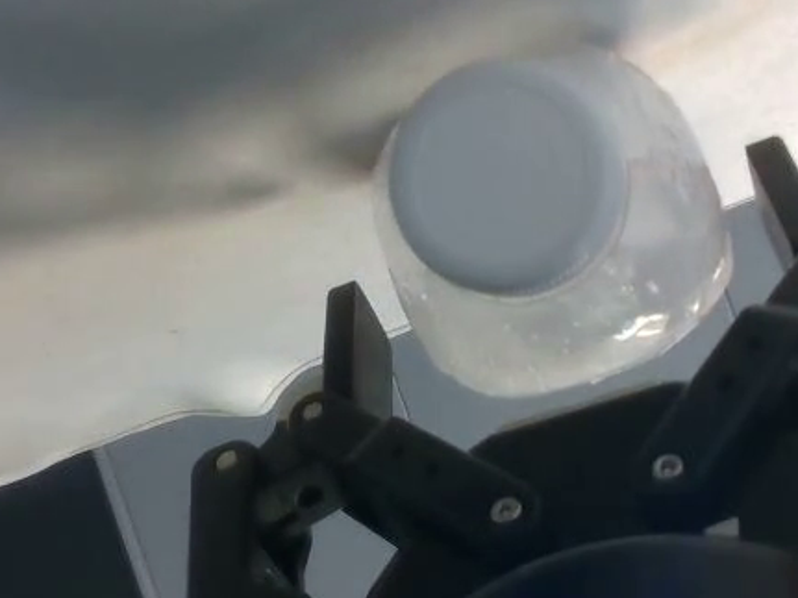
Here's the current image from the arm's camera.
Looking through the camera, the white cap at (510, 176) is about 15.1 cm away.
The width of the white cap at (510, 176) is 3.2 cm.
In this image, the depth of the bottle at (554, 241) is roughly 15.1 cm.
